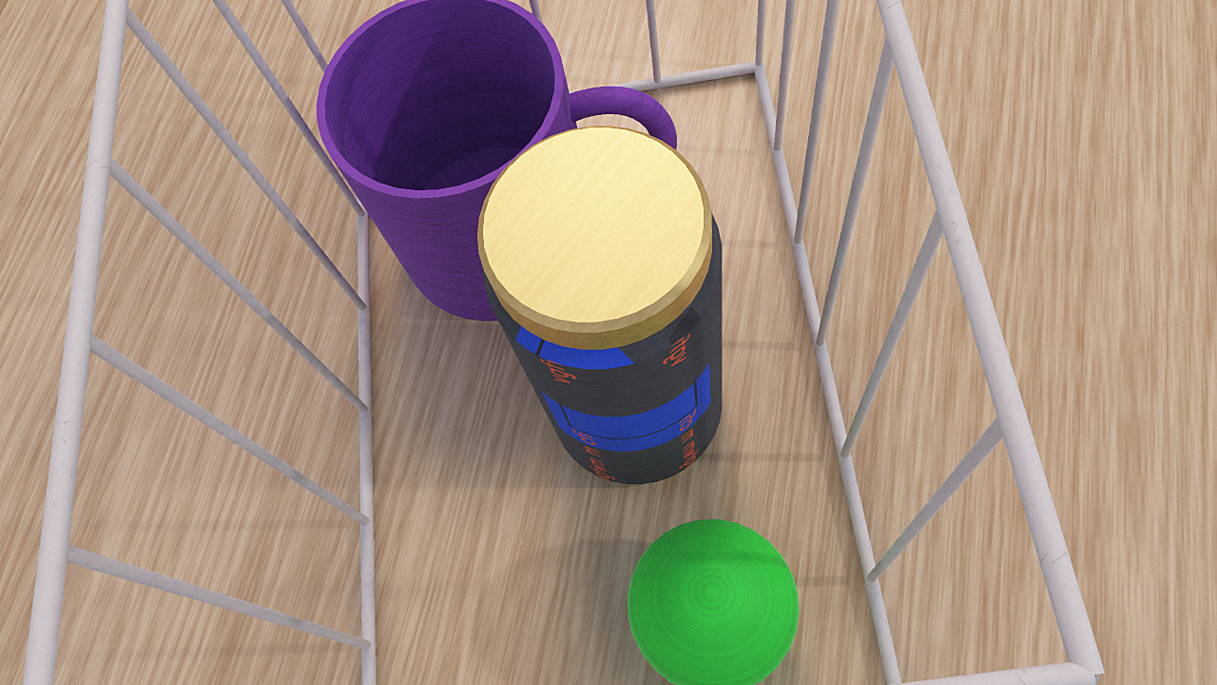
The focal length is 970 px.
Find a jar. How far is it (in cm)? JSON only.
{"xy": [610, 297], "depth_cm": 24.1}
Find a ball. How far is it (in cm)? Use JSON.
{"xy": [713, 604], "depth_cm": 29.6}
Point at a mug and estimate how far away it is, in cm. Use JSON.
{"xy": [451, 127], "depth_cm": 41.4}
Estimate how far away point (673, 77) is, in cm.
43.7
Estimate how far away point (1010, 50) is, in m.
0.43
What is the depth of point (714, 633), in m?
0.29
